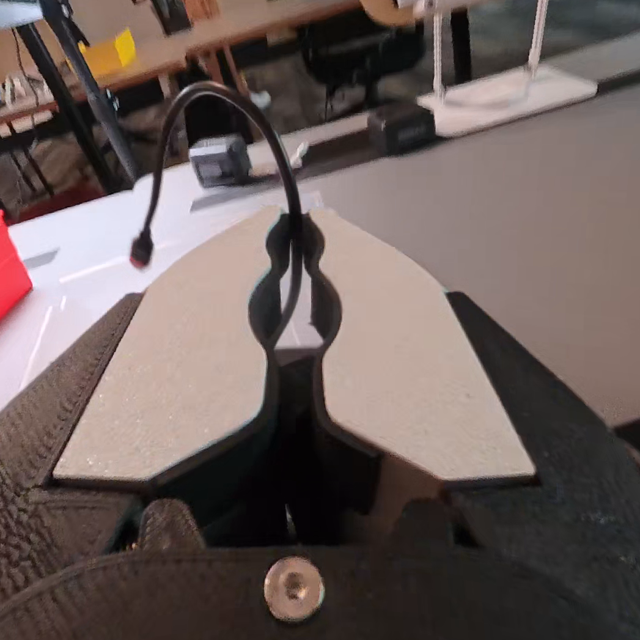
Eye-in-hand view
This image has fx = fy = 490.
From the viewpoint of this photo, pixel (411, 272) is 10.2 centimetres away.
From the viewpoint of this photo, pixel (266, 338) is 10.7 centimetres away.
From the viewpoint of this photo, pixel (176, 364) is 8.1 centimetres away.
